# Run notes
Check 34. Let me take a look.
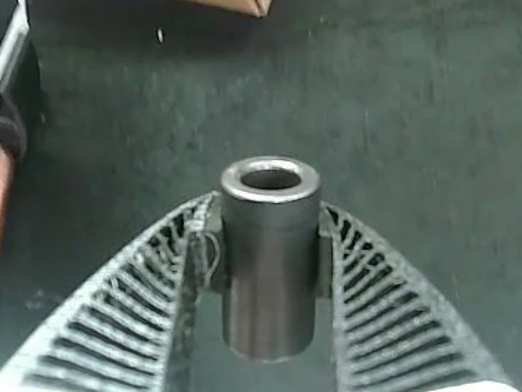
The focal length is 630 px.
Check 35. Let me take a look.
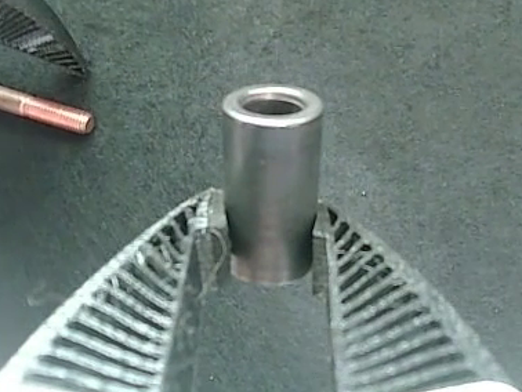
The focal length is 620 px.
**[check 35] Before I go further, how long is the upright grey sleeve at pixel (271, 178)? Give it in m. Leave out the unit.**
0.040

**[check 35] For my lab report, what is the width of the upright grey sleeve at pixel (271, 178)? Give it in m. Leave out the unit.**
0.018

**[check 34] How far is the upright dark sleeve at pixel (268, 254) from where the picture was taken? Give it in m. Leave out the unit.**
0.121

